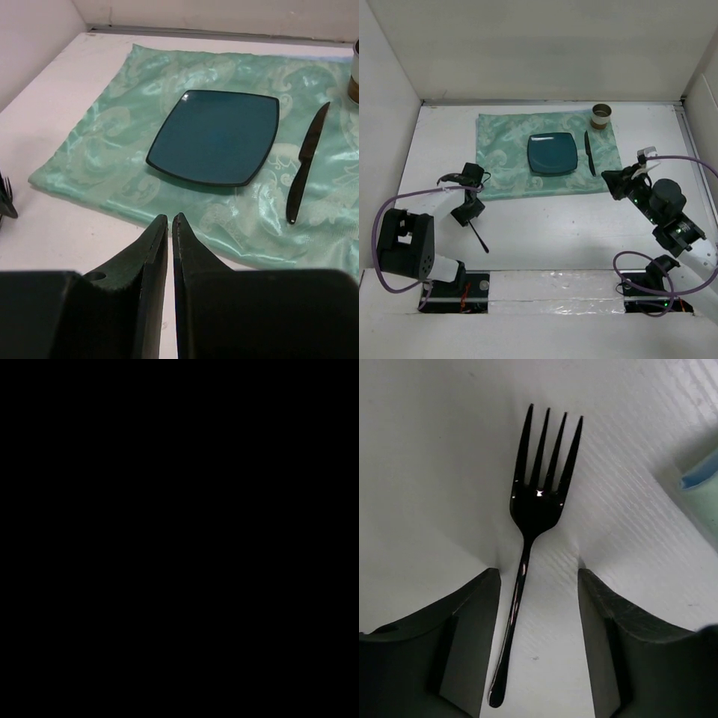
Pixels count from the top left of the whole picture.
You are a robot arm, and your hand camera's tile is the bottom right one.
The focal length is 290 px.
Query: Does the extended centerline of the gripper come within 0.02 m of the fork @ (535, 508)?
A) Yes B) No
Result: B) No
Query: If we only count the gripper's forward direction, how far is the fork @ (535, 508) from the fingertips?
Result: 0.012 m
